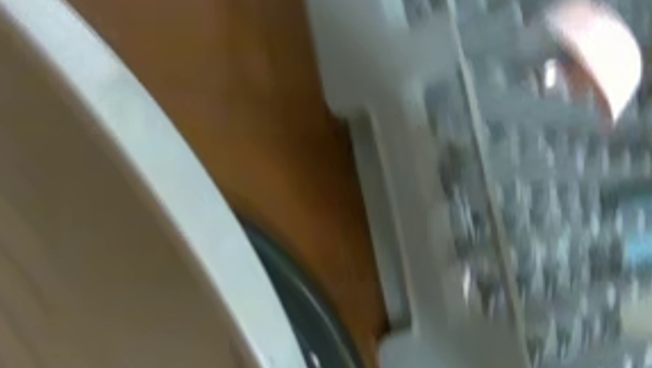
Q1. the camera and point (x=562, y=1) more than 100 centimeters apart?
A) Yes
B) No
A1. B

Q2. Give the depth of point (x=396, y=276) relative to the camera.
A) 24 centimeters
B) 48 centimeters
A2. B

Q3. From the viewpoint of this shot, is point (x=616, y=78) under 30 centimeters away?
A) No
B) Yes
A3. A

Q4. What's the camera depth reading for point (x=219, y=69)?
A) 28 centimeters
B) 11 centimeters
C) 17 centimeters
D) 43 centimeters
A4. D

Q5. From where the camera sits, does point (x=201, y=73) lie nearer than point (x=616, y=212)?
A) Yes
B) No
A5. A

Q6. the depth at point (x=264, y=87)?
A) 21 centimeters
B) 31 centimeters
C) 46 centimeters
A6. C

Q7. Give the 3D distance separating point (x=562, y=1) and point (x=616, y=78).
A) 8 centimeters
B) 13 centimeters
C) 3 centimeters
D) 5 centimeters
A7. A

